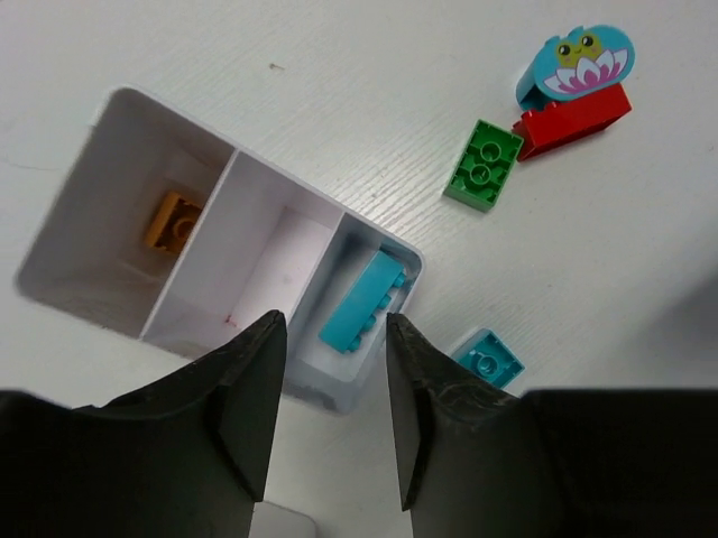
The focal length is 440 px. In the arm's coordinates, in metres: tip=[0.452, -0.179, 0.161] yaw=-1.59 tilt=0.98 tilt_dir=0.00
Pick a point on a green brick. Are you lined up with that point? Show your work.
Green brick: at (487, 159)
Spot straight below the gripper: (348, 320)
Error right in the image: about 0.087 m
Error up in the image: about 0.101 m
Image right, in the arm's axes = (cos(yaw), sin(yaw)) = (cos(-1.59), sin(-1.59)) = (-0.019, -1.000)
Image up, in the arm's axes = (-sin(yaw), cos(yaw)) = (1.000, -0.019)
Move = error right * image right + error up * image up = 0.087 * (-0.019, -1.000) + 0.101 * (1.000, -0.019) = (0.099, -0.089) m
Target = tip + move = (0.452, -0.179) + (0.099, -0.089) = (0.551, -0.268) m
Length of the move = sqrt(0.099^2 + (-0.089)^2) = 0.133 m
Lined up (within 0.02 m)? 0.133 >= 0.02, so no
